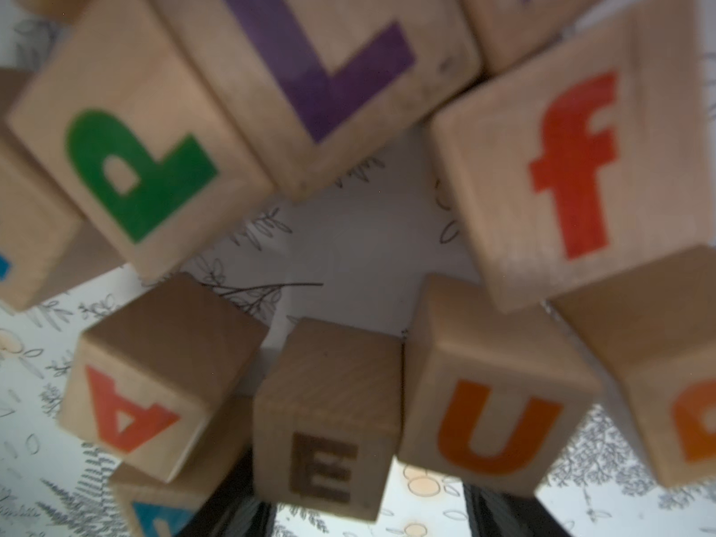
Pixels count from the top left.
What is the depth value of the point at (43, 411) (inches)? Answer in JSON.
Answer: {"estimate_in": 4.5}
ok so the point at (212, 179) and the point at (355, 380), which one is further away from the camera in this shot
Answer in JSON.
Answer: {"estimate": "point at (355, 380)"}
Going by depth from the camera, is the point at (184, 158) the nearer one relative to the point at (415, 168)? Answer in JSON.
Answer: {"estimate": true}
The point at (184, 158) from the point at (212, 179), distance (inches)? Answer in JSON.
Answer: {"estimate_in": 0.2}
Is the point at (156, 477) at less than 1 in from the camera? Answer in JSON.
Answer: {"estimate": false}
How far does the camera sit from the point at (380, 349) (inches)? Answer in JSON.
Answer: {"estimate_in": 3.1}
